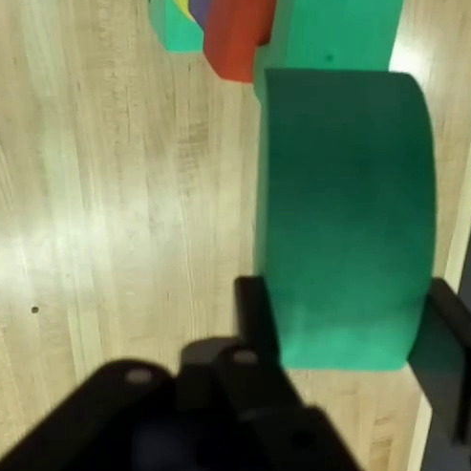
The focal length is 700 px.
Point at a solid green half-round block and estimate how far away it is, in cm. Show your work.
Location: (347, 139)
Endpoints: (342, 368), (350, 72)
Apparent size = √((350 − 342)² + (368 − 72)²) = 296 px
Physical size ≈ 7.4 cm
Depth = focal length × physical size / apparent size = 700 × 7.4 / 296 = 17.5 cm
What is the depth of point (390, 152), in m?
0.162
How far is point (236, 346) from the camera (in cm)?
12.9
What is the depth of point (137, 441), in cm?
10.9
